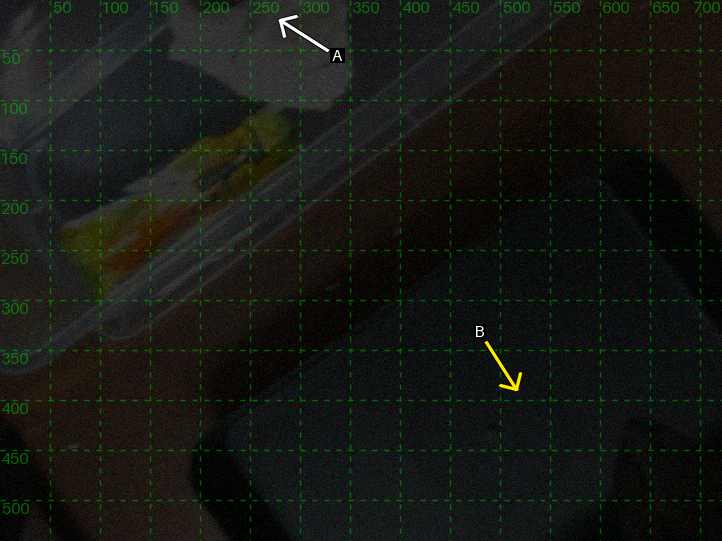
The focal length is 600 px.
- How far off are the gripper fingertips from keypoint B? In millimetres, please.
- roughly 246 millimeters
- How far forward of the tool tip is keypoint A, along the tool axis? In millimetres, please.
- Approximately 238 millimeters.
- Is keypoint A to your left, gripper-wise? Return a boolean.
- true
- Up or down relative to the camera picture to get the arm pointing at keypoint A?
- In the picture, up.
